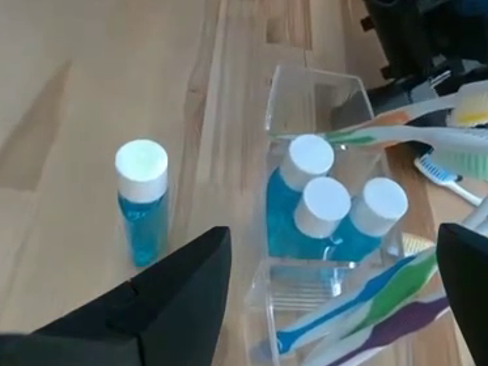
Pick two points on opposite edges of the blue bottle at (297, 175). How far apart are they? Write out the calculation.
True size ≈ 5.4 cm
Opposite edges: (268, 239), (316, 136)
Size in pixels = √((316 - 268)² + (239 - 136)²) = 114 px
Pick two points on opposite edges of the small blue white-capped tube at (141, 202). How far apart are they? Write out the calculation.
True size ≈ 2.2 cm
Opposite edges: (119, 203), (167, 201)
Size in pixels = √((167 - 119)² + (203 - 201)²) = 48 px
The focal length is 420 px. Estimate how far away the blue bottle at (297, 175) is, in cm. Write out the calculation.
Depth = focal length × true size / size in pixels = 420 × 5.4 / 114 = 19.9 cm
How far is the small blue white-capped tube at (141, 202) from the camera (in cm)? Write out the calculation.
Depth = focal length × true size / size in pixels = 420 × 2.2 / 48 = 19.3 cm
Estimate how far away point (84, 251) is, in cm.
24.4
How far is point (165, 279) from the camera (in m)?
0.074
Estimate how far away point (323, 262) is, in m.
0.201
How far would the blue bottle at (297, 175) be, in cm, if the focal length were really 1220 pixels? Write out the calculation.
Depth = focal length × true size / size in pixels = 1220 × 5.4 / 114 = 57.8 cm
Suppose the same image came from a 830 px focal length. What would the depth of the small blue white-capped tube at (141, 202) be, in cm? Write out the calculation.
Depth = focal length × true size / size in pixels = 830 × 2.2 / 48 = 38.0 cm
